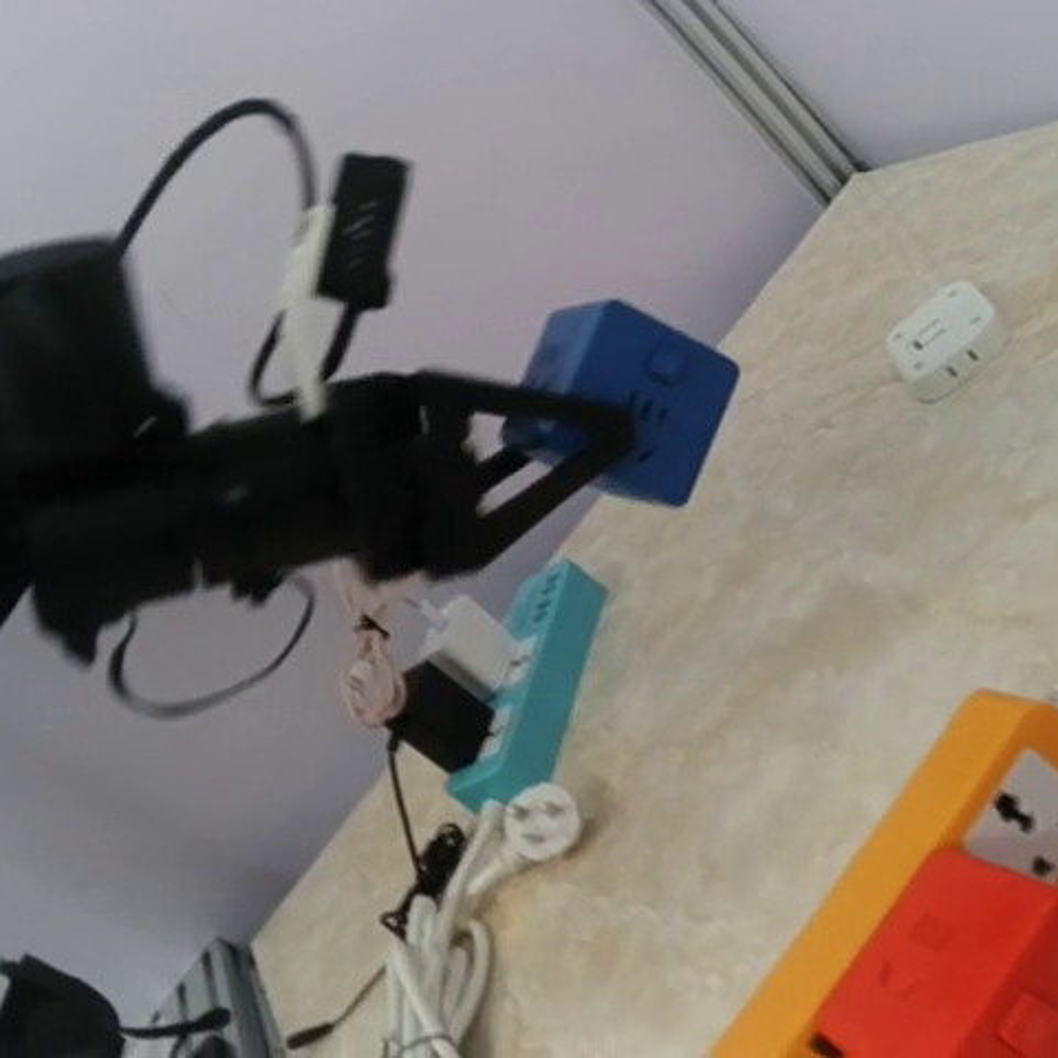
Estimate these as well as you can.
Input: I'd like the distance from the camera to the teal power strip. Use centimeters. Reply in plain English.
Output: Depth: 63 cm.
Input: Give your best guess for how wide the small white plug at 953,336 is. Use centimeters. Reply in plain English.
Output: I'd estimate 6 cm.
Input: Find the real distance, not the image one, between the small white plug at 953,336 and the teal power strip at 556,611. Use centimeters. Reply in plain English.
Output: Around 26 cm.
